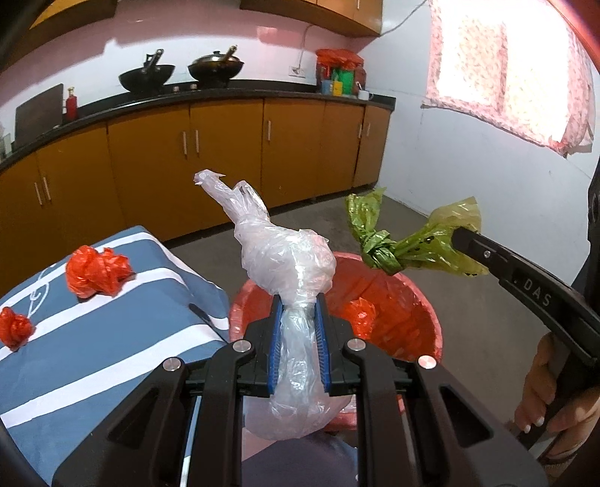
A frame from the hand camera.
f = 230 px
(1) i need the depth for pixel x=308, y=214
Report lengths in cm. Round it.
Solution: Somewhere near 149 centimeters.
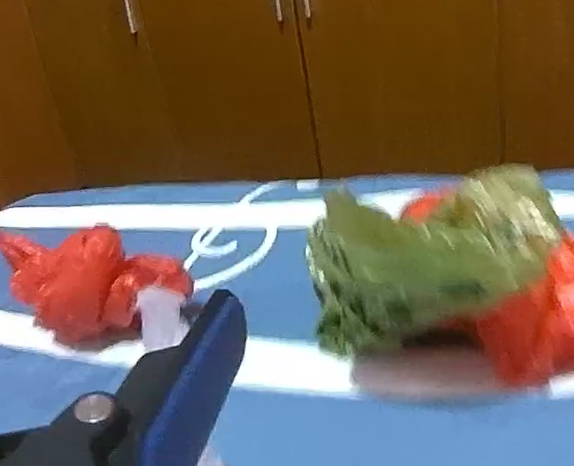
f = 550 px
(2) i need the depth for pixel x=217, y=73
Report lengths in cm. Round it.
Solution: Somewhere near 111 centimeters.
